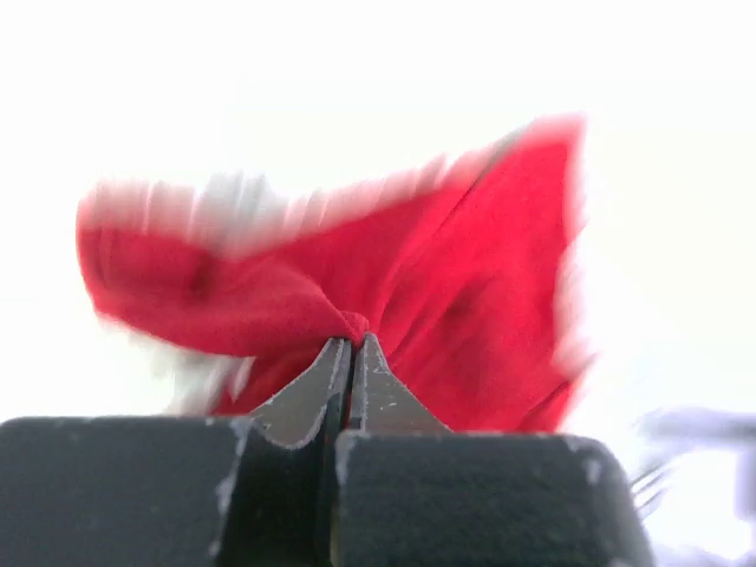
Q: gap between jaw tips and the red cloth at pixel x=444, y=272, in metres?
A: 0.210 m.
